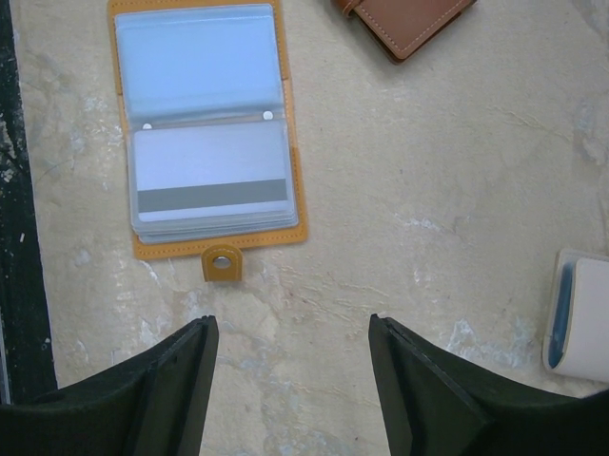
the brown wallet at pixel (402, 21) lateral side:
right
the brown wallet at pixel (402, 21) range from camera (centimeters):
24.7
